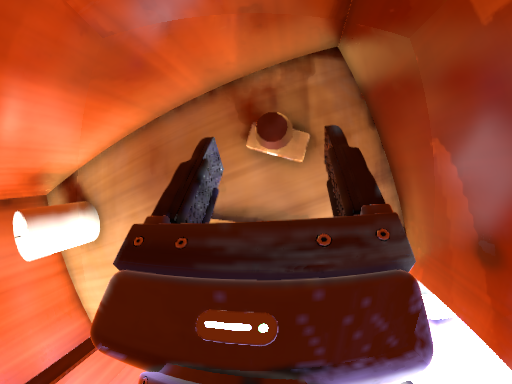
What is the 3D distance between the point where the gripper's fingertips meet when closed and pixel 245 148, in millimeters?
103

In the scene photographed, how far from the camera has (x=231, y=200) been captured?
0.256m

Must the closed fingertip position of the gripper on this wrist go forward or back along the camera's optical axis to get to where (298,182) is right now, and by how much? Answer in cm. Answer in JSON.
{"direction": "forward", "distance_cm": 9.2}

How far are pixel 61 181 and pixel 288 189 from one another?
0.396 metres

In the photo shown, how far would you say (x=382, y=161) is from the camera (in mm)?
225

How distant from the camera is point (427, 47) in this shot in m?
0.091

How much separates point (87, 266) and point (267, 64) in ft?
1.388

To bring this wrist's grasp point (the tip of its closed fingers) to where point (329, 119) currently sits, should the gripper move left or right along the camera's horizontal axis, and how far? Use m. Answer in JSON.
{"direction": "right", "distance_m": 0.071}

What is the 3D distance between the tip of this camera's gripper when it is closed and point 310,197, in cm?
10.9

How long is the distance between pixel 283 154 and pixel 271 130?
61mm

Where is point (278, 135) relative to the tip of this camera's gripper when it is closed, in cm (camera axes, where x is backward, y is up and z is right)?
(-1.5, 1.3, 0.7)

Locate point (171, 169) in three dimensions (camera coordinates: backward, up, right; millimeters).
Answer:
(-267, 28, -104)

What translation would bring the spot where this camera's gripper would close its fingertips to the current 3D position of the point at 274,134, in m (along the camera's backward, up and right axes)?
(-0.015, 0.013, 0.004)

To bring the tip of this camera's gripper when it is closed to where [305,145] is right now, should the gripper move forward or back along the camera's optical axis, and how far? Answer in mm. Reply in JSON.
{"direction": "forward", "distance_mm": 69}

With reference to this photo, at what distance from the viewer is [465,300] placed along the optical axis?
11.3 centimetres

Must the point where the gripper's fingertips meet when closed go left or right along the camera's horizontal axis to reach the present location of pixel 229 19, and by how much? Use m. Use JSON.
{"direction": "left", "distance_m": 0.031}

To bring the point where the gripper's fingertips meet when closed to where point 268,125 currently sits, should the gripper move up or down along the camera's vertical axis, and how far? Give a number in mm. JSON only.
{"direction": "up", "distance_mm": 20}

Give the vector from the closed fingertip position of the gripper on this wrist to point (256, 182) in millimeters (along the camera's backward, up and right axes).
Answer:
(-100, -19, -9)

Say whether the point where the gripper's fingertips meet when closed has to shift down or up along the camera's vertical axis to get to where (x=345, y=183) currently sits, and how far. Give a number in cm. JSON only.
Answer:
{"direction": "down", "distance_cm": 2.6}

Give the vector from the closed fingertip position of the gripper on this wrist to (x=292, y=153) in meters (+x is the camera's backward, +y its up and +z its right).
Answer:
(-0.072, 0.009, 0.026)
